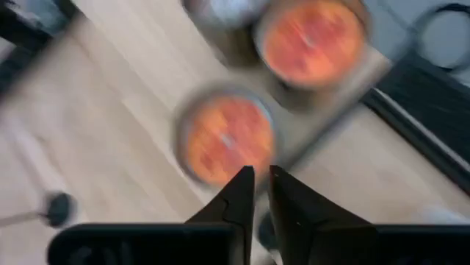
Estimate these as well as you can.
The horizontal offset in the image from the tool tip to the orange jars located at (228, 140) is 0.6 inches to the left.
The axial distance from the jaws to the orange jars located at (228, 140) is 2.5 inches.
